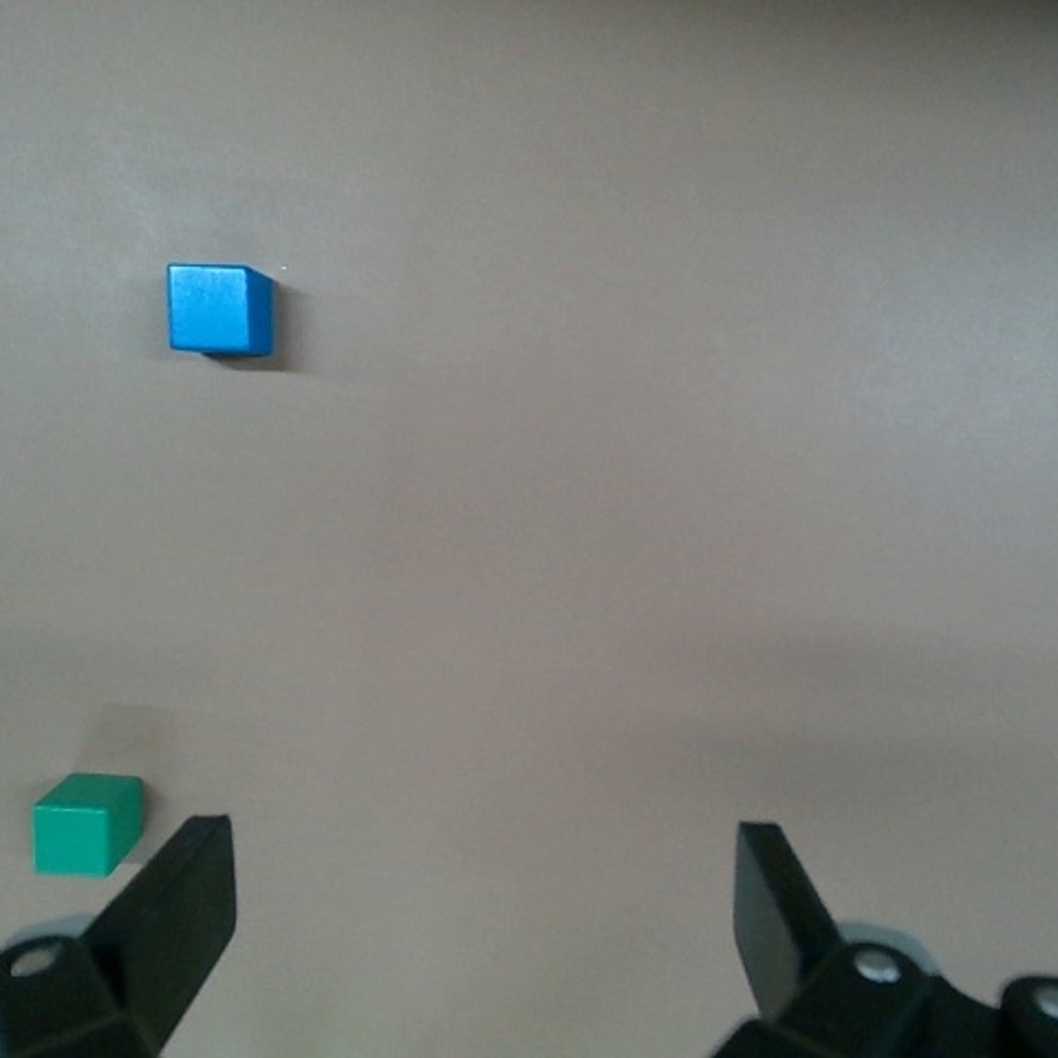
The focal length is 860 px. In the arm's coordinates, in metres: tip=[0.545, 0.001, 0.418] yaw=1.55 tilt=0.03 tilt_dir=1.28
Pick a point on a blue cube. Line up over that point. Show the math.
Blue cube: pixel (219, 309)
Spot straight below the gripper: (511, 543)
Error right in the picture ≈ -0.171 m
Error up in the picture ≈ 0.150 m
Picture right, in the arm's axes = (cos(yaw), sin(yaw)) = (cos(1.55), sin(1.55)) = (0.021, 1.000)
Picture up, in the arm's axes = (-sin(yaw), cos(yaw)) = (-1.000, 0.021)
Move = error right · picture right + error up · picture up = -0.171 · (0.021, 1.000) + 0.150 · (-1.000, 0.021) = (-0.154, -0.168) m
Target = tip + move = (0.545, 0.001) + (-0.154, -0.168) = (0.391, -0.167) m
Length of the move = √((-0.154)² + (-0.168)²) = 0.228 m
Lined up before the move (within 0.02 m)? 0.228 ≥ 0.02, so no
